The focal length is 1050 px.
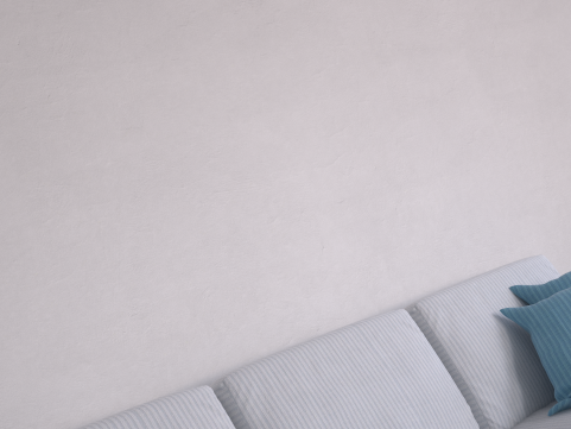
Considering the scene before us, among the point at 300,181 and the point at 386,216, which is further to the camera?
the point at 386,216

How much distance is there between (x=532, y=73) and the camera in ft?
12.1

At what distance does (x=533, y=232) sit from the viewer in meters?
3.50

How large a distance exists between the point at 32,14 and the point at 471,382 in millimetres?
1402

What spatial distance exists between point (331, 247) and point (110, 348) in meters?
0.76

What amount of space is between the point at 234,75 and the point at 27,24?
1.96 feet

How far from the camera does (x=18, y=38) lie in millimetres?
2310

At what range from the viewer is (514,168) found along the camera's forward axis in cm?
350

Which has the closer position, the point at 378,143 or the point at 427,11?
the point at 378,143

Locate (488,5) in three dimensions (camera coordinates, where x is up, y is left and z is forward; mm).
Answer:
(717, -696, 3591)

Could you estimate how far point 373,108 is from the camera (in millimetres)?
3076

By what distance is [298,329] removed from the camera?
271 centimetres

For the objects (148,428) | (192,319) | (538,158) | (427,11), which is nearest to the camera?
(148,428)

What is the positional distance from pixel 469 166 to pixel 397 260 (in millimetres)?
501

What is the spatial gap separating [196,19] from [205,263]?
63 cm

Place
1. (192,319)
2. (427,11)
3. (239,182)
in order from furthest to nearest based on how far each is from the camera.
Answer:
(427,11), (239,182), (192,319)

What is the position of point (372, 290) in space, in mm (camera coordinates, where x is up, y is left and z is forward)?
(-209, -239, 2921)

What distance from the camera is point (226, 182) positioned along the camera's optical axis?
264 centimetres

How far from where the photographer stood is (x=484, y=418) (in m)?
2.67

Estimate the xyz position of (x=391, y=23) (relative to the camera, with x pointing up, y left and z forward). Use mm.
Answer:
(587, -324, 3212)

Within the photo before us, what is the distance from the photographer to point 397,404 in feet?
8.13

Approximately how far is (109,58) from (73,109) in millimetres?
175

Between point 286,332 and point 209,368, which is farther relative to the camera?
point 286,332
